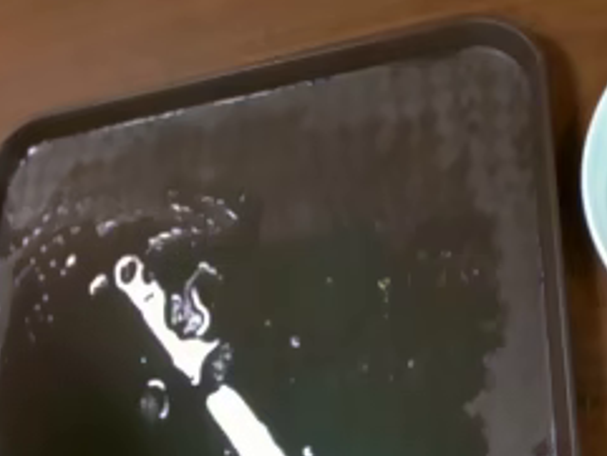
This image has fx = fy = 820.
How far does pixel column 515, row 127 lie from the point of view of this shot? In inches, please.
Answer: 17.1 inches
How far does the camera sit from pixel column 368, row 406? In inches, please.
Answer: 16.7 inches
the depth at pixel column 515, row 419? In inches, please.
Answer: 15.3 inches
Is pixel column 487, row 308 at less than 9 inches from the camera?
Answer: No
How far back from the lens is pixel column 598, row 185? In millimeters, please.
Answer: 383 millimeters
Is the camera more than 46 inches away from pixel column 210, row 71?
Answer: No
